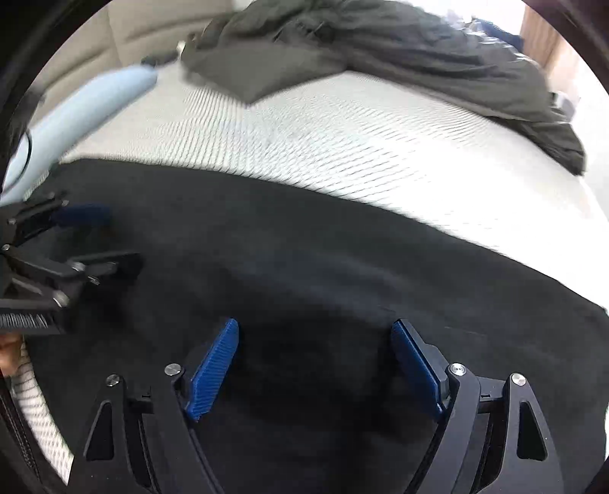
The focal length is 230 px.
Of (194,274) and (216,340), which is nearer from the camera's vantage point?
(216,340)

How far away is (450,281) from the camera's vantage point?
4.71 inches

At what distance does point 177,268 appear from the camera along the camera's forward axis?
12.8 cm

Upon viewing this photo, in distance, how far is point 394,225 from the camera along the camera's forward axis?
13.4cm

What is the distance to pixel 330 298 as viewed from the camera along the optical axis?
4.69 inches

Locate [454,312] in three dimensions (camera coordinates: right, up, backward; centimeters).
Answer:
(8.2, -3.0, -11.3)

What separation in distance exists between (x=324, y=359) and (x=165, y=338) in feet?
0.299

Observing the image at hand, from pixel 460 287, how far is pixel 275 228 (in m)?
0.117

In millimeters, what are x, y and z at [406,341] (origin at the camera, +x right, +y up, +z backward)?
(42, -37, -94)

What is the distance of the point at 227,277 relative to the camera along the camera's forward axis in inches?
4.93

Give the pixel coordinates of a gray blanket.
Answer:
[381, 49]

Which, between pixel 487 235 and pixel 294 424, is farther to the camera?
pixel 487 235

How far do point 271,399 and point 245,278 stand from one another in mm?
66

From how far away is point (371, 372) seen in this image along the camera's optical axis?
10.5cm

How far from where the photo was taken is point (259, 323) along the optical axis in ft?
0.379

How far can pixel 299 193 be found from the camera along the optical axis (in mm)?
145

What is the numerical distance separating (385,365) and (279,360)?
0.054 metres
